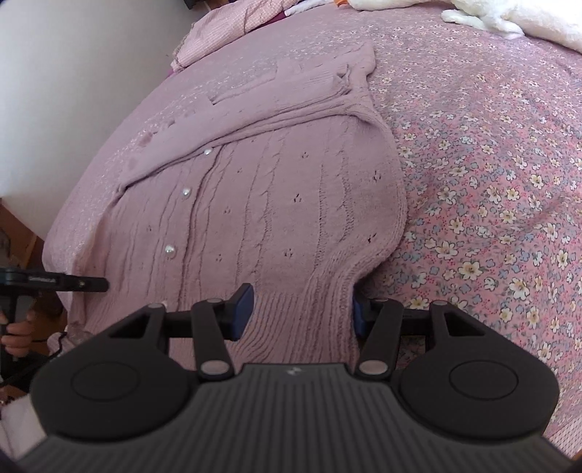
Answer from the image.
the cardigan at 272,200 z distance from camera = 219 mm
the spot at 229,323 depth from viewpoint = 91 mm
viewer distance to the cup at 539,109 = no cup in view
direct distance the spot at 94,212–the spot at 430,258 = 585 mm
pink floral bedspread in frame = Y
